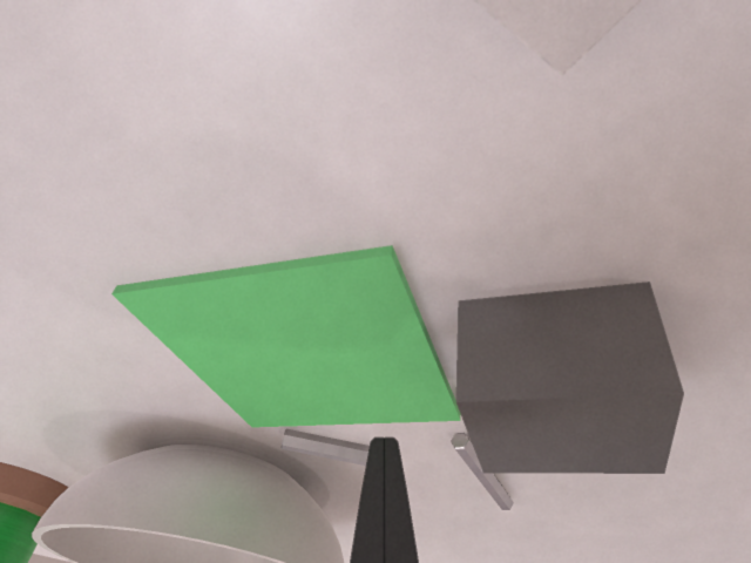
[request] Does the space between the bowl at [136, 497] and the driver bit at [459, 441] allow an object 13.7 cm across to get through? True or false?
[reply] False.
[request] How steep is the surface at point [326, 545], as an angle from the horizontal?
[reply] 72 deg.
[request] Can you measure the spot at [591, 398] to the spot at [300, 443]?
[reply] 14.8 cm.
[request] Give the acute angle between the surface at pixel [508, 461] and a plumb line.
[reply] 90 deg.
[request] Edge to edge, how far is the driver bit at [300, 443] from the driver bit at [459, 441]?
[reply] 4.0 cm.
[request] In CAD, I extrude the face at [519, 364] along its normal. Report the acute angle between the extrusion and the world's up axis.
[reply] 90 deg.
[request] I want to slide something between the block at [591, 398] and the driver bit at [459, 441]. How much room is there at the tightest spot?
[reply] 4.2 cm.
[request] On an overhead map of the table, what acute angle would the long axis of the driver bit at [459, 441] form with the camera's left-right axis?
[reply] 65 deg.
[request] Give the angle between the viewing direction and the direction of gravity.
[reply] 49 deg.
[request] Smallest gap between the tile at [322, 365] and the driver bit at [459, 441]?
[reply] 1.7 cm.
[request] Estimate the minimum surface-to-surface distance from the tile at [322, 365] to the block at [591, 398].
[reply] 1.2 cm.
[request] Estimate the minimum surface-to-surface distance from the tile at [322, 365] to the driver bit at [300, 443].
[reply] 0.8 cm.
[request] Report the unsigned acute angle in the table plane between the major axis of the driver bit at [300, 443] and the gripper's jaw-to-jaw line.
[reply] 12 deg.
